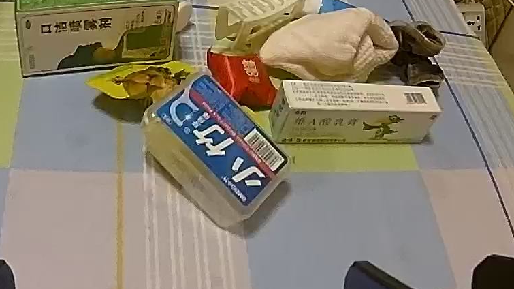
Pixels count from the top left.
(1) After turning the picture upside down, would the red packet at pixel (243, 73) end up nearer the top edge than the white clip?
Solution: yes
(2) Would the long white box at pixel (357, 119) get closer to the centre if the camera's view shifted right?
Solution: yes
